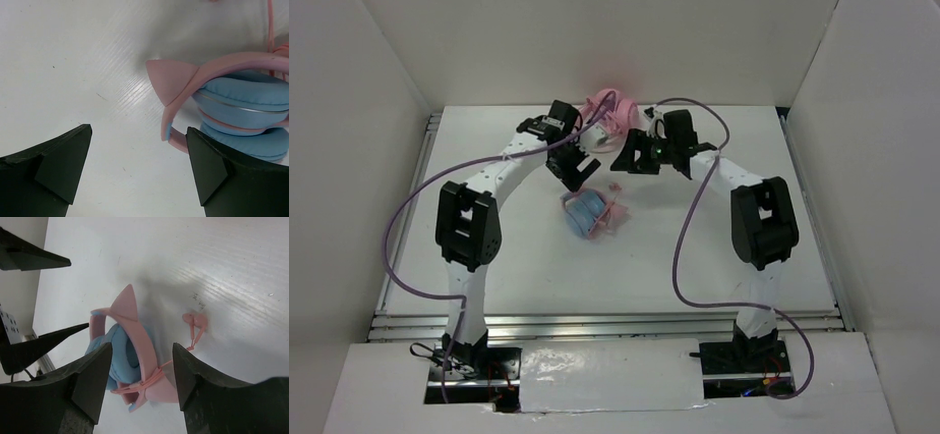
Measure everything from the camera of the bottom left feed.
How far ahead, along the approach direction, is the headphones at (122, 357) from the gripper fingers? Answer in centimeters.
Along the gripper's pointing direction, the headphones at (122, 357) lies ahead of the fingertips by 3.3 centimeters.
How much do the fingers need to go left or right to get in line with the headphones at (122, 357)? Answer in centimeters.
Lining my fingers up with the headphones at (122, 357) takes a sideways move of 2.8 centimeters left.
